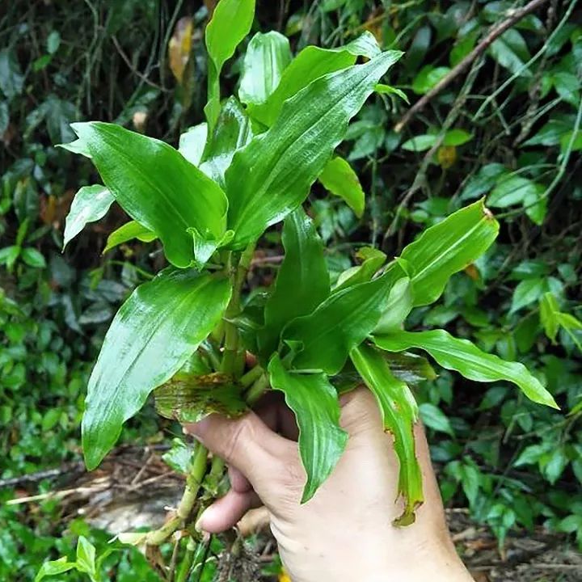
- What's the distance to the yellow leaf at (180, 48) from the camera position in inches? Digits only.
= 39
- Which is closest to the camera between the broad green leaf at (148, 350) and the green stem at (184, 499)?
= broad green leaf
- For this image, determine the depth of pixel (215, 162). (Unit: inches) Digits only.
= 21
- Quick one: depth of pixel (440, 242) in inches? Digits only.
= 21
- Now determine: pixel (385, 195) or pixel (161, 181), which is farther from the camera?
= pixel (385, 195)
